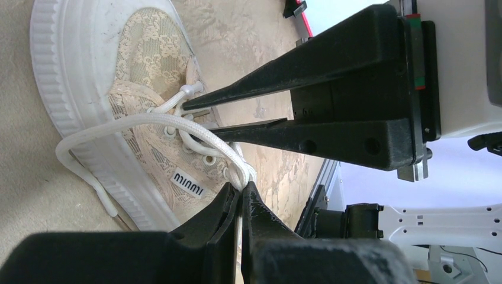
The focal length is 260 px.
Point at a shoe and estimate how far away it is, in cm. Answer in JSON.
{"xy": [115, 67], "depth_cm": 13.6}
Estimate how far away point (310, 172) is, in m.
0.57
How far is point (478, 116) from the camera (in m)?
0.10
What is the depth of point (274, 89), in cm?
13.3
